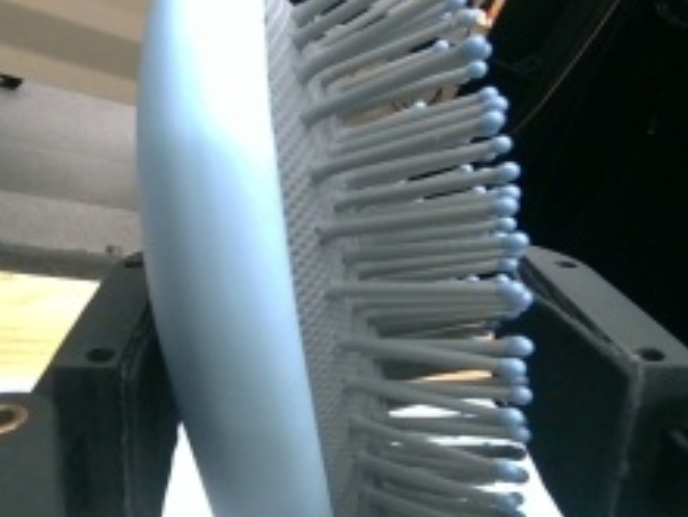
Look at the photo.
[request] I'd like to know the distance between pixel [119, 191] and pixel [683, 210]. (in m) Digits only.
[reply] 1.25
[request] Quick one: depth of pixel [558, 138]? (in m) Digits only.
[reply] 1.37
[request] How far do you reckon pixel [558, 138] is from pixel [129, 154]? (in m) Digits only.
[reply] 1.13
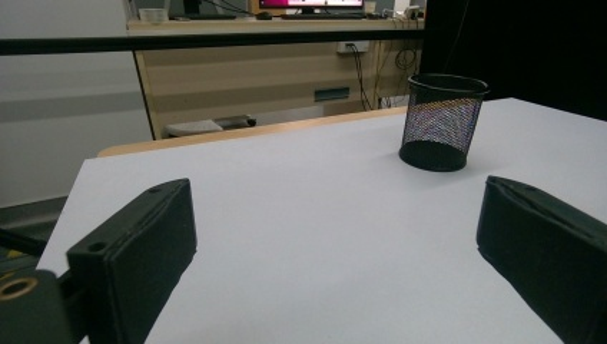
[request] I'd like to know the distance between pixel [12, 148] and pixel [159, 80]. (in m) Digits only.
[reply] 0.60
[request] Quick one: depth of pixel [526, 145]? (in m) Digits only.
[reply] 0.44
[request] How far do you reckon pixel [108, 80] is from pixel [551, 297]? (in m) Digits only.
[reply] 1.46
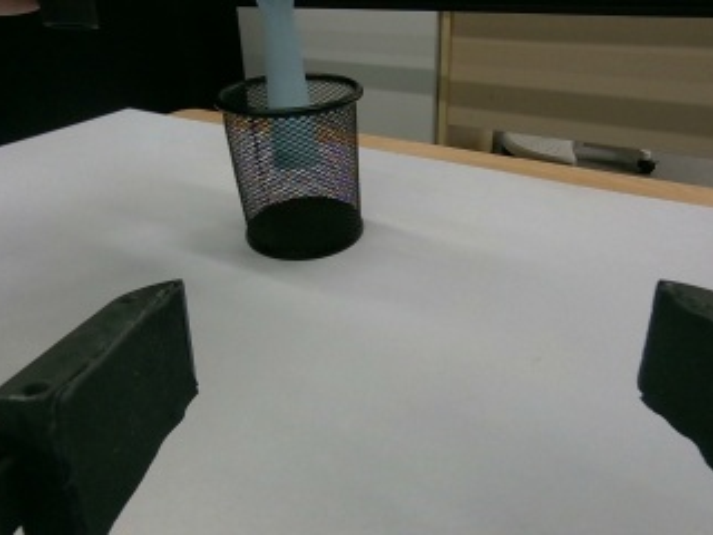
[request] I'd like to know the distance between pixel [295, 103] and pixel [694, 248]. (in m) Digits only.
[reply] 0.27
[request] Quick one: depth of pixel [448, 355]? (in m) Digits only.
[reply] 0.23
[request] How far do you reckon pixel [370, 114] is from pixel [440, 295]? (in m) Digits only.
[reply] 1.44
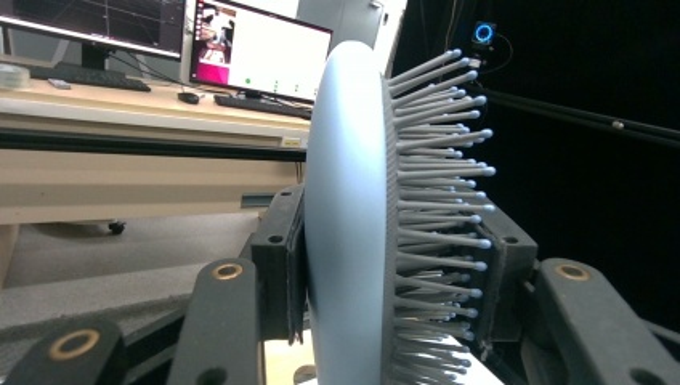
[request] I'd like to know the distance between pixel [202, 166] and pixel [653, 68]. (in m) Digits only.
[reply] 1.41
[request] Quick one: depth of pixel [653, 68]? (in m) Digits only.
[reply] 0.89
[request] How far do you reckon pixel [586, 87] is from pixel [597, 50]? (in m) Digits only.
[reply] 0.11
